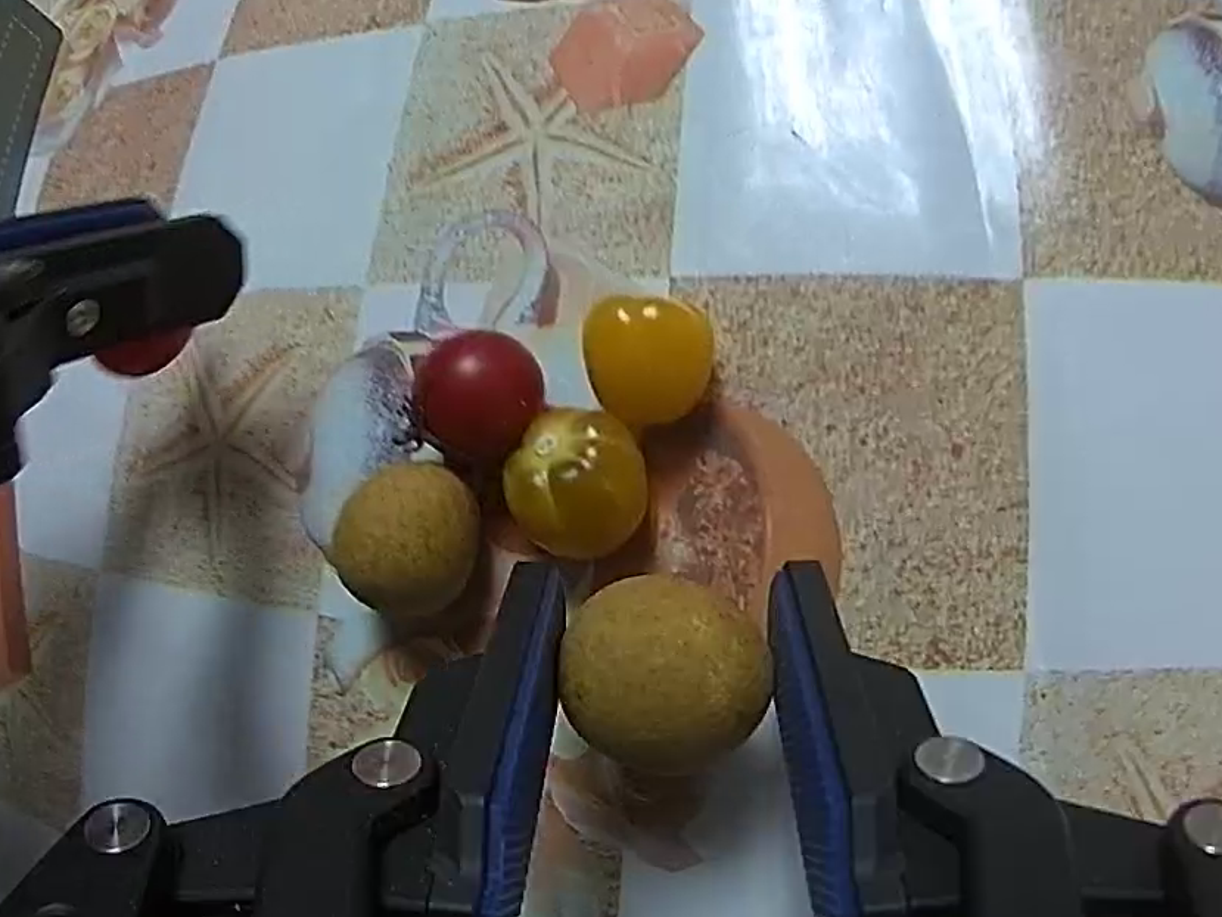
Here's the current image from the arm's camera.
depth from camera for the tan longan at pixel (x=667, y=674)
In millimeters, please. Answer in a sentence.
The z-distance from the camera to the tan longan at pixel (x=667, y=674) is 108 mm.
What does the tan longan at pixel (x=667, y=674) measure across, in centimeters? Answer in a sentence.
The tan longan at pixel (x=667, y=674) has a width of 2.8 cm.
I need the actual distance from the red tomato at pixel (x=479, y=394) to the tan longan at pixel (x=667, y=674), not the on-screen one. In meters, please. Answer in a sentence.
The Euclidean distance from the red tomato at pixel (x=479, y=394) to the tan longan at pixel (x=667, y=674) measures 0.058 m.
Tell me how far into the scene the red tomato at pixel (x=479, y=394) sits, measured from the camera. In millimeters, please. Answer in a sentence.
Relative to the camera, the red tomato at pixel (x=479, y=394) sits at a depth of 144 mm.
